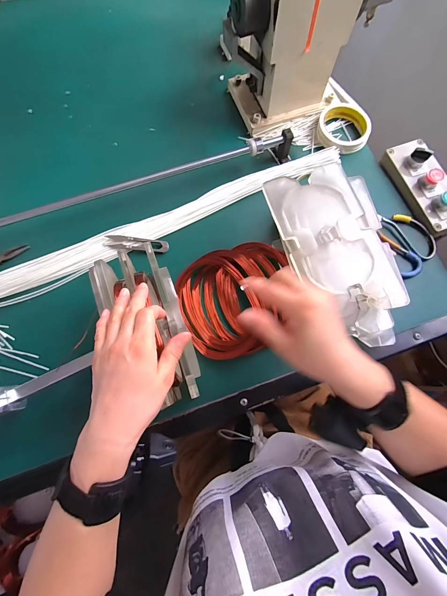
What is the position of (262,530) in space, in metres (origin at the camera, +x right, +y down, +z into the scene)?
(0.032, 0.190, 0.220)

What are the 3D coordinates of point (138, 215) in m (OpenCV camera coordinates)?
(-0.172, -0.168, 0.547)

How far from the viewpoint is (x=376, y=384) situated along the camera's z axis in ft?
0.837

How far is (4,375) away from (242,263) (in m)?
0.395

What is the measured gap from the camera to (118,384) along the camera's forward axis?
9.51 inches

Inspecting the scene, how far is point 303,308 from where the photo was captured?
0.243m

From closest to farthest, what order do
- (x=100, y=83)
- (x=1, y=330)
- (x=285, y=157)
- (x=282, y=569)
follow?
1. (x=282, y=569)
2. (x=1, y=330)
3. (x=285, y=157)
4. (x=100, y=83)

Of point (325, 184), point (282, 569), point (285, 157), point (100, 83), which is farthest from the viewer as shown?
point (100, 83)

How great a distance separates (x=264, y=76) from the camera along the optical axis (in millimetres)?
460

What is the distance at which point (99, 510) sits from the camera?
0.223 meters

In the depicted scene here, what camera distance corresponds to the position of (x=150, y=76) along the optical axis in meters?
0.568

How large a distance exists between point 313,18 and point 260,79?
0.111m

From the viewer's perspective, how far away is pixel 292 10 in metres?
0.353

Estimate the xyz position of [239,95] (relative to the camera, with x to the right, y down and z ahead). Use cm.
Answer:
(3.0, -39.0, 51.9)

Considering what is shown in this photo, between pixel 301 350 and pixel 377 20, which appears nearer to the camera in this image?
pixel 301 350

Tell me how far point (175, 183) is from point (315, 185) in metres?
0.285

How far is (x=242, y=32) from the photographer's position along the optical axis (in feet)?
1.265

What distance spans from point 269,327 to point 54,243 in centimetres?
44.5

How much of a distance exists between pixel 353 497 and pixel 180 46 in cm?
83.1

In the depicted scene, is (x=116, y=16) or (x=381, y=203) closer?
(x=381, y=203)

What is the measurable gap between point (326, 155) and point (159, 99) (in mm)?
355

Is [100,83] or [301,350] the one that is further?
[100,83]

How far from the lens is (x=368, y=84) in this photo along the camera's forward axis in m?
1.159
